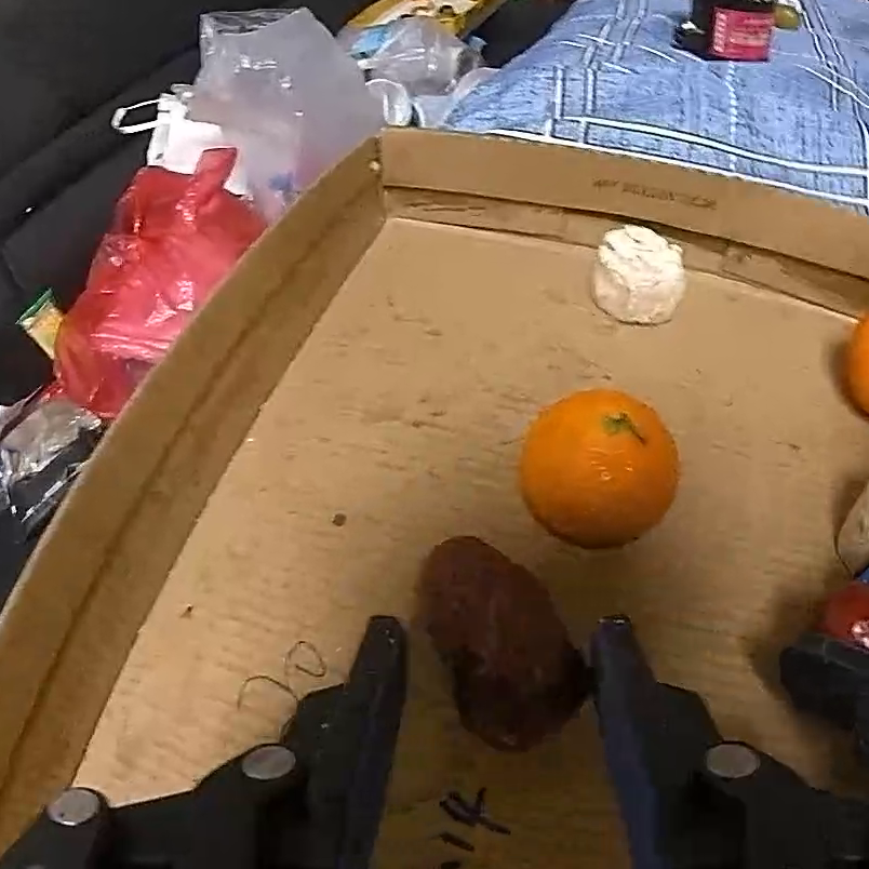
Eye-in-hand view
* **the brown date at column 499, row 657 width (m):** 0.024
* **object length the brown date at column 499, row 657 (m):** 0.044
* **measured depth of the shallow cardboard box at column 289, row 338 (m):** 0.193
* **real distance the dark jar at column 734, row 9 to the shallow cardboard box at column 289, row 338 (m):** 0.356
